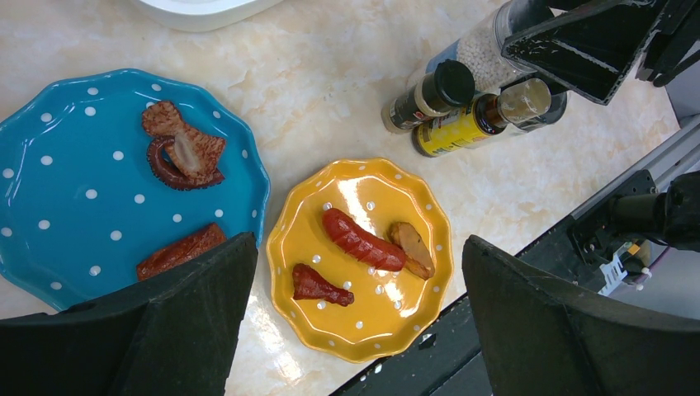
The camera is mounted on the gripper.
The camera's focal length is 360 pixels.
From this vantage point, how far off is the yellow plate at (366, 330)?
35.4 cm

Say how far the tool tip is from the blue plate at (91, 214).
24.2 cm

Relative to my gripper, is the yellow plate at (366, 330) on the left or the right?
right

